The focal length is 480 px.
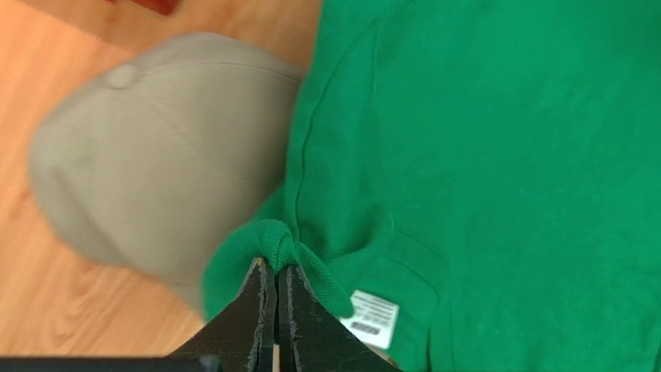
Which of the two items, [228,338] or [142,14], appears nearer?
[228,338]

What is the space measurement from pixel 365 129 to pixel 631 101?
0.172 meters

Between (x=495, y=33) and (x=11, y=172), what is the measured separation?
34.8cm

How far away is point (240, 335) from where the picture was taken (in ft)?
0.280

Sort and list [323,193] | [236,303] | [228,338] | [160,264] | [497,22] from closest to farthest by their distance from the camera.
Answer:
[228,338]
[236,303]
[323,193]
[160,264]
[497,22]

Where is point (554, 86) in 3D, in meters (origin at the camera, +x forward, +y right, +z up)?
(0.324, 0.140, 0.062)

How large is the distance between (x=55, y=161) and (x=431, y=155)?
0.791 ft

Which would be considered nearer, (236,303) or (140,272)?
(236,303)

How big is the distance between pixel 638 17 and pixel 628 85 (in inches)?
1.67

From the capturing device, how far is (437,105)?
31.5 cm

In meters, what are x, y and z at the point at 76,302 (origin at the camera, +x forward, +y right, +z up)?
(0.324, -0.182, -0.083)

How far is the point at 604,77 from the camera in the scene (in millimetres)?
327

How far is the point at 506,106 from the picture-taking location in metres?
0.321

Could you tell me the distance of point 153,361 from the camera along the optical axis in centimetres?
3.2

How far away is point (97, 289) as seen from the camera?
326 millimetres

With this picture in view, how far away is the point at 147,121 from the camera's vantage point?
298 mm

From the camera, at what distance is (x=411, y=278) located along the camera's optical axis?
31.0 cm

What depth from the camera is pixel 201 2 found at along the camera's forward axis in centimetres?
35.4

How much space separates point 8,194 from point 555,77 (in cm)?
38.5

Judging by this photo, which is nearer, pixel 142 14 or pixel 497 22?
pixel 497 22

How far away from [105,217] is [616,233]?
1.078ft

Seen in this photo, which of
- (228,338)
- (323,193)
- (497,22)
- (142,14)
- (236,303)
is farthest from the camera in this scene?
(142,14)

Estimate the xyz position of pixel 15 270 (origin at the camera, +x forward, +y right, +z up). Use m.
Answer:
(0.324, -0.229, -0.061)
